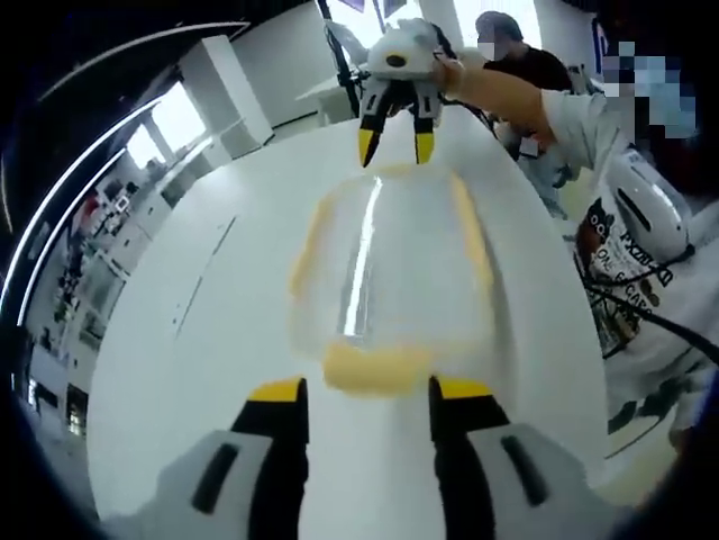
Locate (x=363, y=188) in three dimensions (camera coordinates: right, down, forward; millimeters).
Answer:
(-4, -132, 374)

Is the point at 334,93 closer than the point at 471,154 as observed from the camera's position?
No

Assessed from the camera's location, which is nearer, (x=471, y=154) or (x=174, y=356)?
(x=174, y=356)

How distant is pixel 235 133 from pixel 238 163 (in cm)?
348.6

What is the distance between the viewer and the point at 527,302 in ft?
0.622

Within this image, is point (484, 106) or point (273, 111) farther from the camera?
point (273, 111)

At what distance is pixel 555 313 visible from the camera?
17.2cm

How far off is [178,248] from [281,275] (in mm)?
431

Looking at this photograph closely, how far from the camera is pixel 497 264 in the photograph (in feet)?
0.735

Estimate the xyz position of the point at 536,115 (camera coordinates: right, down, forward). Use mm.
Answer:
(285, -257, 254)

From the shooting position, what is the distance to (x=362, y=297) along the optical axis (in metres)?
0.245

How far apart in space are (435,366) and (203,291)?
365 millimetres

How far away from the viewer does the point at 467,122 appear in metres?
0.471

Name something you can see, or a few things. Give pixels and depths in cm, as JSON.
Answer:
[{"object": "white table", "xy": [202, 338], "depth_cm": 27.0}]

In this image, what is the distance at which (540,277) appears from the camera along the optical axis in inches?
7.83

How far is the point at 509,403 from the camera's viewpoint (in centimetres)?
14.3

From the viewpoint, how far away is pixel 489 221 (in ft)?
0.863

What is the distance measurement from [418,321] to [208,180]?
39.31 inches
